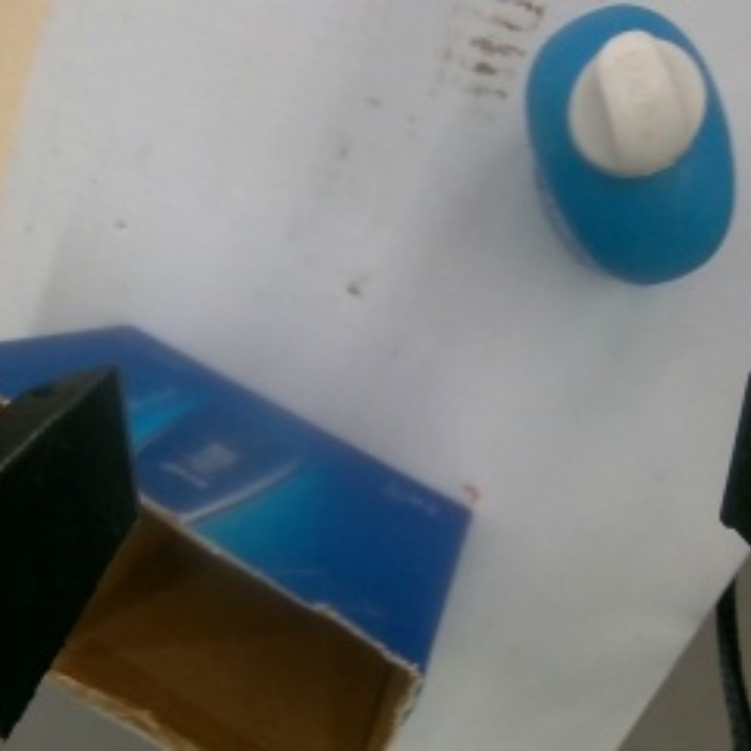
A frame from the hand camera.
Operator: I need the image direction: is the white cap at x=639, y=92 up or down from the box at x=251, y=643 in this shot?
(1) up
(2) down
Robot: (1) up
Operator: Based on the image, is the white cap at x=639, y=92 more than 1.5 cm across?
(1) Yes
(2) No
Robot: (1) Yes
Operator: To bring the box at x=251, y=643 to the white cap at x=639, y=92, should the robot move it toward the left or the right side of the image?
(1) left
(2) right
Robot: (2) right
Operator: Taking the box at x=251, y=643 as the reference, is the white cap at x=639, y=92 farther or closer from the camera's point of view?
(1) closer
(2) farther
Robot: (1) closer
